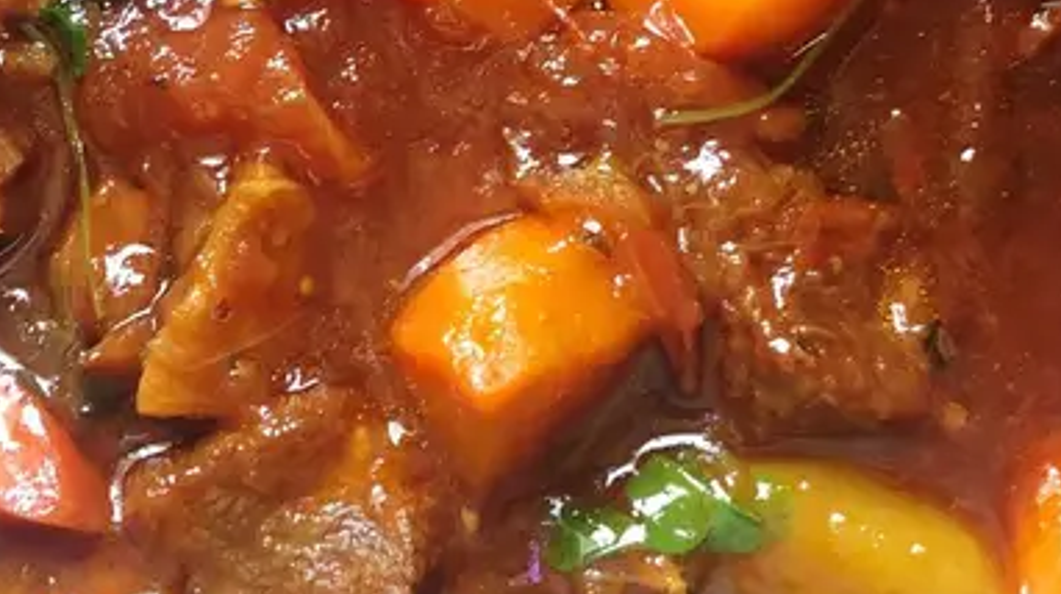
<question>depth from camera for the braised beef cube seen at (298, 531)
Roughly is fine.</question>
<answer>It's 32 centimetres away.</answer>
